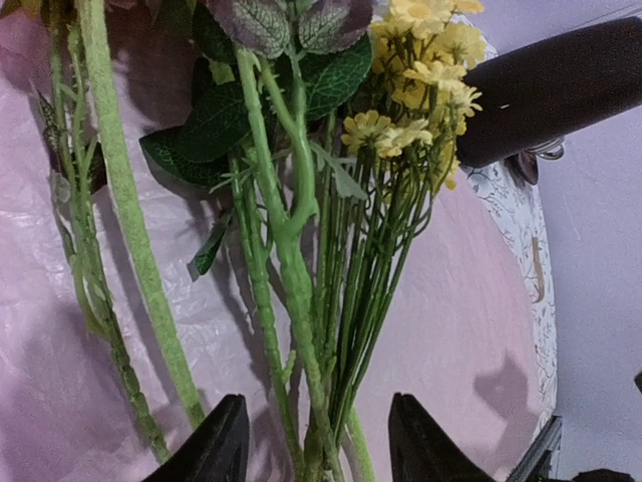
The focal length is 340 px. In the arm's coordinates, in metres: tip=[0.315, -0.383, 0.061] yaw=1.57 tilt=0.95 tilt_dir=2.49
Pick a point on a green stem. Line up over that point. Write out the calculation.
Green stem: pixel (98, 57)
Going straight down, the gripper lands at: (241, 385)
Gap right in the image ~ -0.077 m
Gap up in the image ~ 0.094 m
Image right, in the arm's axes = (cos(yaw), sin(yaw)) = (cos(1.57), sin(1.57)) = (0.001, 1.000)
Image up, in the arm's axes = (-sin(yaw), cos(yaw)) = (-1.000, 0.001)
Move = gap right * image right + gap up * image up = -0.077 * (0.001, 1.000) + 0.094 * (-1.000, 0.001) = (-0.094, -0.077) m
Goal = tip + move = (0.315, -0.383) + (-0.094, -0.077) = (0.221, -0.460) m
Length of the move = sqrt((-0.094)**2 + (-0.077)**2) = 0.122 m
Already lined up (within 0.02 m)? 0.122 >= 0.02, so no
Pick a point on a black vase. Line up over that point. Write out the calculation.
Black vase: pixel (552, 87)
Going straight down, the gripper lands at: (241, 385)
Gap right in the image ~ 0.188 m
Gap up in the image ~ 0.194 m
Image right, in the arm's axes = (cos(yaw), sin(yaw)) = (cos(1.57), sin(1.57)) = (0.001, 1.000)
Image up, in the arm's axes = (-sin(yaw), cos(yaw)) = (-1.000, 0.001)
Move = gap right * image right + gap up * image up = 0.188 * (0.001, 1.000) + 0.194 * (-1.000, 0.001) = (-0.194, 0.188) m
Goal = tip + move = (0.315, -0.383) + (-0.194, 0.188) = (0.121, -0.195) m
Length of the move = sqrt((-0.194)**2 + 0.188**2) = 0.270 m
Already lined up (within 0.02 m)? 0.270 >= 0.02, so no
